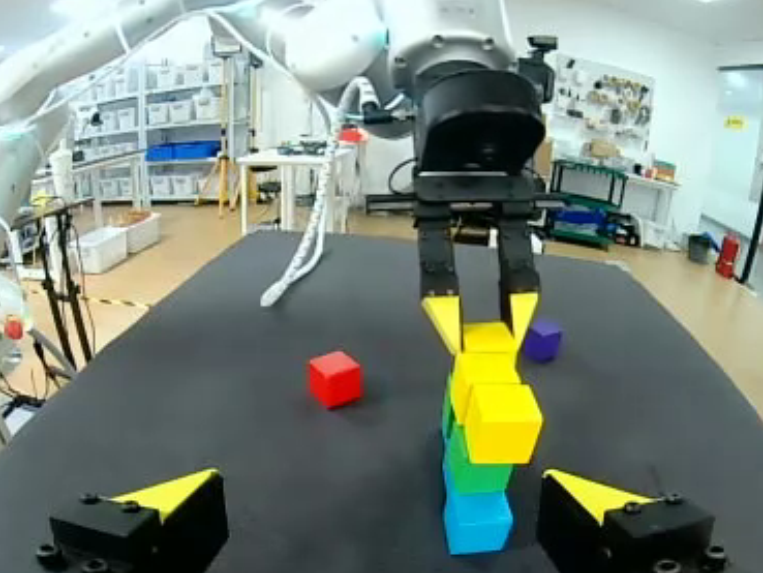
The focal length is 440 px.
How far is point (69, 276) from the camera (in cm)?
118.0
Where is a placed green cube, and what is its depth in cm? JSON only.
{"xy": [474, 478], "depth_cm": 21.6}
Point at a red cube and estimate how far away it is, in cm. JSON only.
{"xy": [331, 375], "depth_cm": 32.0}
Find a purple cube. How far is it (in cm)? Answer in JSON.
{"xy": [542, 338], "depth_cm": 40.3}
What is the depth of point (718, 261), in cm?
364.0
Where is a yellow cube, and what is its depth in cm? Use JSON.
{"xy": [501, 427], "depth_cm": 19.5}
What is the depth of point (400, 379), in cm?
37.2
